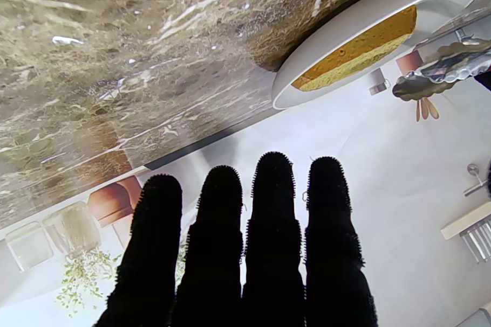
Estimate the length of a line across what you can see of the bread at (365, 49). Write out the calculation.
Physical size ≈ 15.9 cm
Endpoints: (299, 89), (416, 19)
Size in pixels = √((416 − 299)² + (89 − 19)²) = 136 px
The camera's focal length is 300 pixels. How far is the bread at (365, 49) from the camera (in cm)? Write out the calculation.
Depth = focal length × physical size ÷ size in pixels = 300 × 15.9 ÷ 136 = 35.1 cm
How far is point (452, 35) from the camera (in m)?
0.77
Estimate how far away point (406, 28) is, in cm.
34.8
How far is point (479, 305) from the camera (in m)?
0.69
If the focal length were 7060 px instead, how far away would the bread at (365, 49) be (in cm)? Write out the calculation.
Depth = focal length × physical size ÷ size in pixels = 7060 × 15.9 ÷ 136 = 825.4 cm
